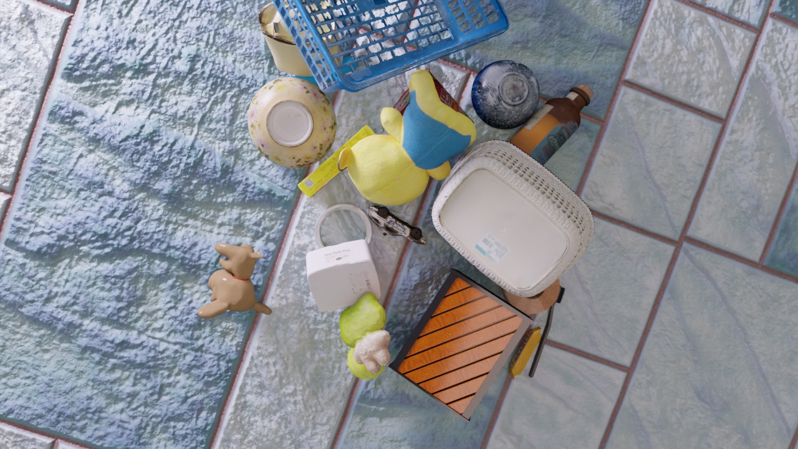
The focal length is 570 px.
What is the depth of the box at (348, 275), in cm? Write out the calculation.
Opposite edges: (308, 284), (375, 267)
Actual size ≈ 11.1 cm
Apparent size = √((375 − 308)² + (284 − 267)²) = 69 px
Distance = focal length × actual size / apparent size = 570 × 11.1 / 69 = 91.7 cm
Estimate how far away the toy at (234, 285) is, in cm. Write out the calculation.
Opposite edges: (219, 242), (219, 315)
Actual size ≈ 11.4 cm
Apparent size = 315 − 242 = 73 px
Distance = focal length × actual size / apparent size = 570 × 11.4 / 73 = 89.0 cm
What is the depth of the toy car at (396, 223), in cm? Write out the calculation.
Opposite edges: (367, 207), (425, 244)
Actual size ≈ 11.3 cm
Apparent size = √((425 − 367)² + (244 − 207)²) = 69 px
Distance = focal length × actual size / apparent size = 570 × 11.3 / 69 = 93.3 cm
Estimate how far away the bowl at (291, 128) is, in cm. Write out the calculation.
Opposite edges: (291, 77), (291, 168)
Actual size ≈ 14.3 cm
Apparent size = 168 − 77 = 91 px
Distance = focal length × actual size / apparent size = 570 × 14.3 / 91 = 89.6 cm
